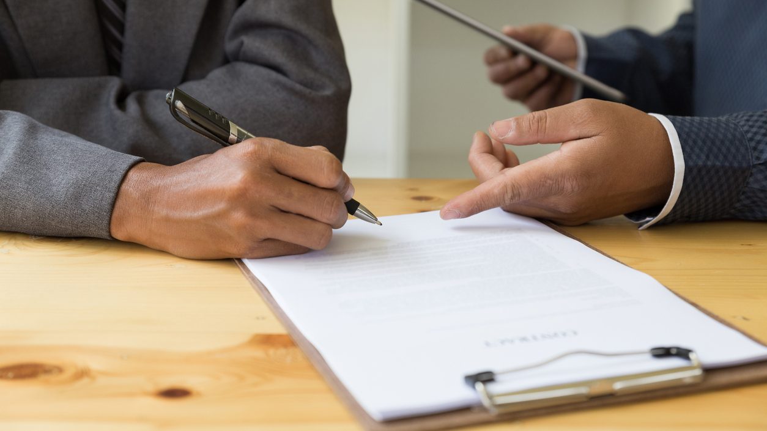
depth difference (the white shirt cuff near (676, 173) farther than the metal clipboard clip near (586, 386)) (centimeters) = 21.2
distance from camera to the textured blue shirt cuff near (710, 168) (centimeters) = 69.4
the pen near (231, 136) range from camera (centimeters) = 64.1
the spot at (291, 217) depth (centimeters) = 60.7
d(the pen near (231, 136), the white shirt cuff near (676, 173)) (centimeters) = 28.1
